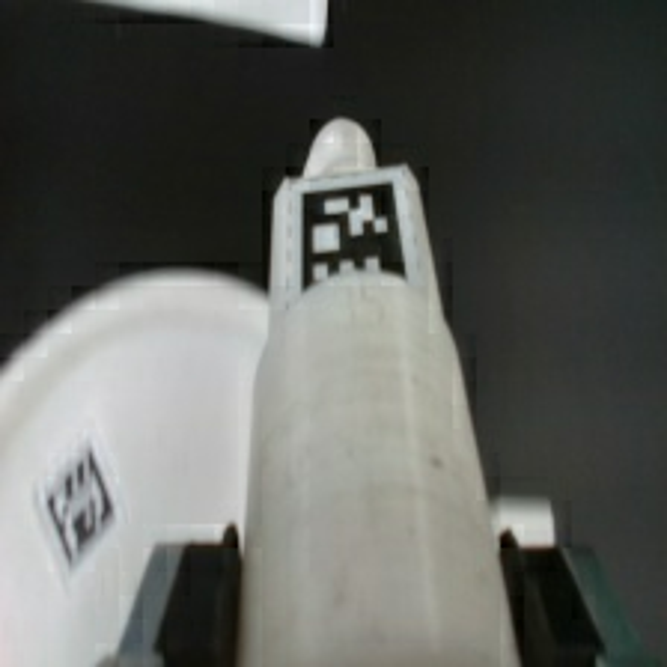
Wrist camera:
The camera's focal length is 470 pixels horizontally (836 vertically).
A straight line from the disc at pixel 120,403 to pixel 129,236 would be 44 millimetres long.
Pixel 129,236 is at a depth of 211 millimetres.
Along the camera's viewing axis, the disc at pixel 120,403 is 194 millimetres out.
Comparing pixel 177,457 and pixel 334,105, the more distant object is pixel 334,105.
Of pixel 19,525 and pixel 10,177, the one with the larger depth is pixel 10,177.
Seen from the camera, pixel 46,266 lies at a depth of 206 millimetres.
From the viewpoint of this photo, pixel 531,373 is 220 millimetres away.
